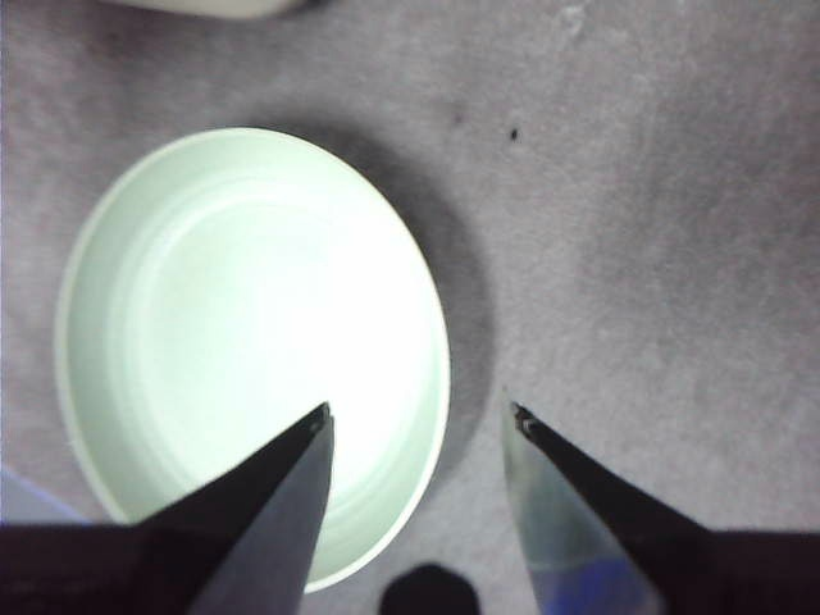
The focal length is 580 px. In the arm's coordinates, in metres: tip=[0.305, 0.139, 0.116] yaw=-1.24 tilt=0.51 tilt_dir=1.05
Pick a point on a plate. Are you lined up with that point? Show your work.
Plate: pixel (245, 333)
Going straight down, the gripper lands at: (510, 371)
Offset right in the picture: about -0.127 m
Offset up in the picture: about 0.013 m
Picture right, in the arm's axes = (cos(yaw), sin(yaw)) = (cos(-1.24), sin(-1.24)) = (0.325, -0.946)
Picture up, in the arm's axes = (-sin(yaw), cos(yaw)) = (0.946, 0.325)
Move = offset right * picture right + offset up * picture up = -0.127 * (0.325, -0.946) + 0.013 * (0.946, 0.325) = (-0.029, 0.124) m
Target = tip + move = (0.305, 0.139) + (-0.029, 0.124) = (0.276, 0.263) m
Length of the move = sqrt((-0.029)^2 + 0.124^2) = 0.127 m
Lined up (within 0.02 m)? 0.127 >= 0.02, so no
